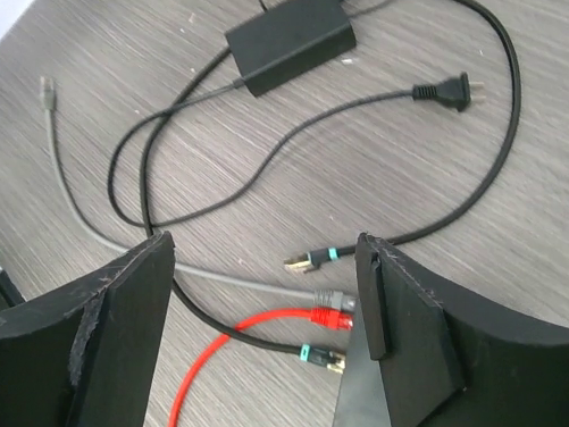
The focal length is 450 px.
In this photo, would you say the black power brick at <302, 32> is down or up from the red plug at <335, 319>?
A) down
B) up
B
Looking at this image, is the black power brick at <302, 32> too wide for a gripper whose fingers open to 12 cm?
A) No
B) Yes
A
